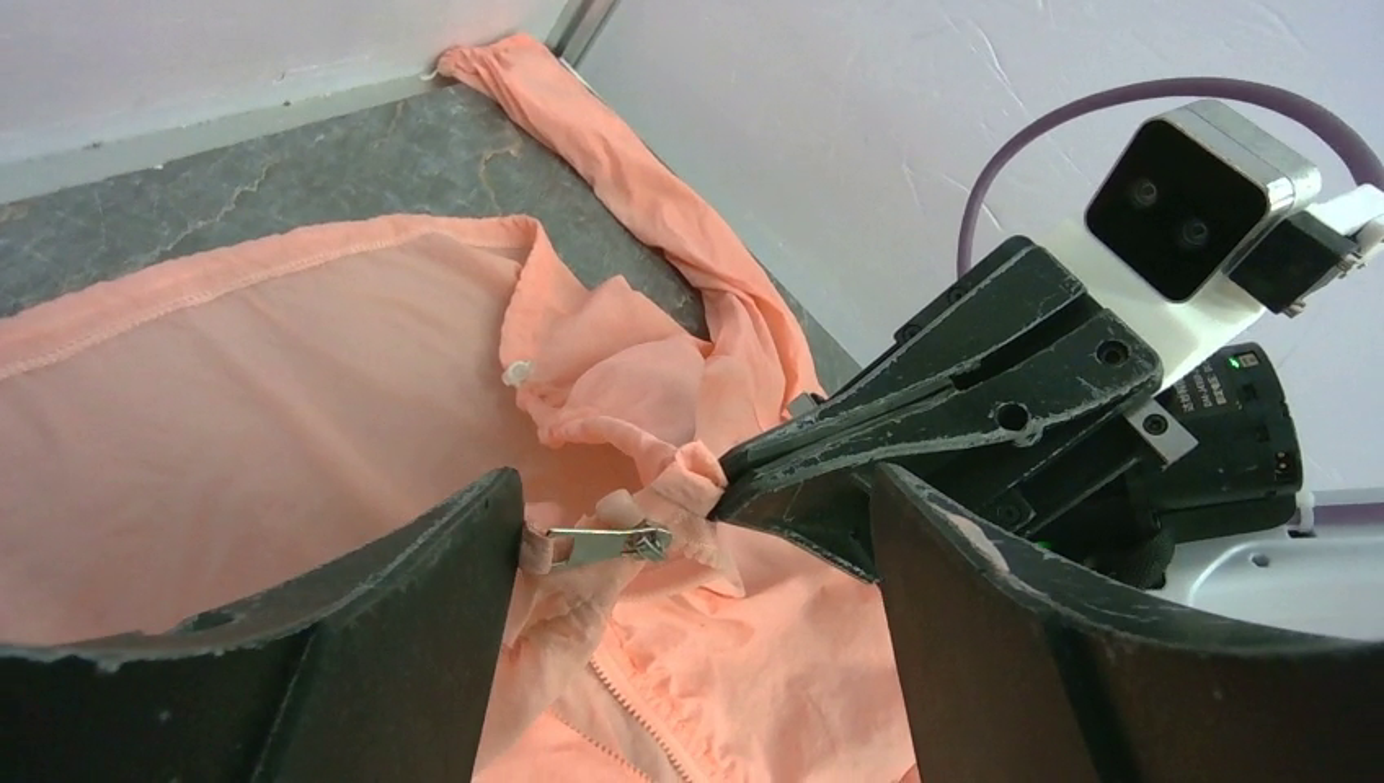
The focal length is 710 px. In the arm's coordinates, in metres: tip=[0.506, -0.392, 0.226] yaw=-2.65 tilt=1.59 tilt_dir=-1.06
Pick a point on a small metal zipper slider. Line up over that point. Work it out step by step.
Small metal zipper slider: pixel (642, 542)
Spot straight below the gripper: (665, 505)
Offset right in the image ≈ -0.003 m
Offset up in the image ≈ -0.010 m
Image right, in the arm's axes = (cos(yaw), sin(yaw)) = (cos(-2.65), sin(-2.65)) = (-0.882, -0.472)
Image up, in the arm's axes = (-sin(yaw), cos(yaw)) = (0.472, -0.882)
Move = offset right × image right + offset up × image up = -0.003 × (-0.882, -0.472) + (-0.010) × (0.472, -0.882) = (-0.002, 0.010) m
Goal = tip + move = (0.506, -0.392) + (-0.002, 0.010) = (0.504, -0.382) m
Distance to move = √((-0.002)² + 0.010²) = 0.010 m
Lined up to begin with (within 0.02 m)? 0.010 < 0.02, so yes
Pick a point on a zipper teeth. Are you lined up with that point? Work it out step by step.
Zipper teeth: pixel (612, 689)
Spot straight below the gripper: (665, 505)
Offset right in the image ≈ 0.091 m, after correcting for the viewing angle (in raw pixels, the point is left of the landing spot)
Offset up in the image ≈ 0.028 m, after correcting for the viewing angle (in raw pixels, the point is below the landing spot)
Image right, in the arm's axes = (cos(yaw), sin(yaw)) = (cos(-2.65), sin(-2.65)) = (-0.882, -0.472)
Image up, in the arm's axes = (-sin(yaw), cos(yaw)) = (0.472, -0.882)
Move = offset right × image right + offset up × image up = 0.091 × (-0.882, -0.472) + 0.028 × (0.472, -0.882) = (-0.067, -0.068) m
Goal = tip + move = (0.506, -0.392) + (-0.067, -0.068) = (0.439, -0.460) m
Distance to move = √((-0.067)² + (-0.068)²) = 0.095 m
Lined up (within 0.02 m)? 0.095 ≥ 0.02, so no
